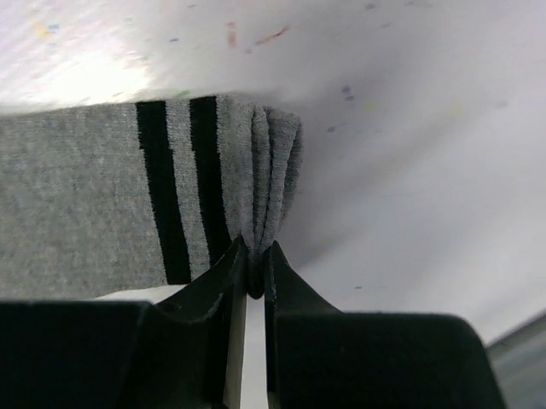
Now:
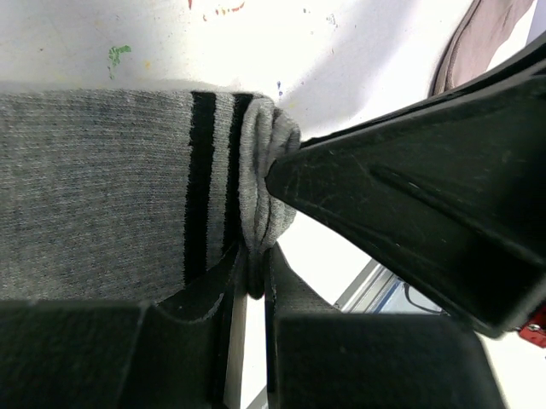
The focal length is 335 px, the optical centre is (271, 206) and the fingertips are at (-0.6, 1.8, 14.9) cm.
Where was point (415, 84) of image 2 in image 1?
out of view
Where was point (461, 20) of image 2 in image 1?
out of view
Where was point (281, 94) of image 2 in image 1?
[352, 98]
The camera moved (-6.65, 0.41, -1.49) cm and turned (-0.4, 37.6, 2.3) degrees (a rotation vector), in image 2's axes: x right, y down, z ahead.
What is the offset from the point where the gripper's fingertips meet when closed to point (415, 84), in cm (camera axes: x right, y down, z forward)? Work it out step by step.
In image 1: out of view, so can't triangulate
Depth by eye ≈ 23.8 cm
Right of the camera = (x - centre x) * depth / focal length = (415 - 271) * 23.8 / 335 = 10.2 cm
Down from the camera = (y - centre y) * depth / focal length = (84 - 206) * 23.8 / 335 = -8.7 cm
Offset = (right, down, depth) - fingertips = (10.2, -8.7, 23.8) - (-0.6, 1.8, 14.9) = (10.8, -10.5, 8.9) cm
Would the fingertips close on that exact spot? no
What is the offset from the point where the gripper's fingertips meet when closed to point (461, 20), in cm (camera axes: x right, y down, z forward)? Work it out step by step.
In image 1: out of view, so can't triangulate
Depth by eye ≈ 25.9 cm
Right of the camera ≈ 14.9 cm
Down from the camera ≈ -14.6 cm
Offset = (right, down, depth) - fingertips = (14.9, -14.6, 25.9) - (-0.6, 1.8, 14.9) = (15.5, -16.4, 11.0) cm
Would the fingertips close on that exact spot? no
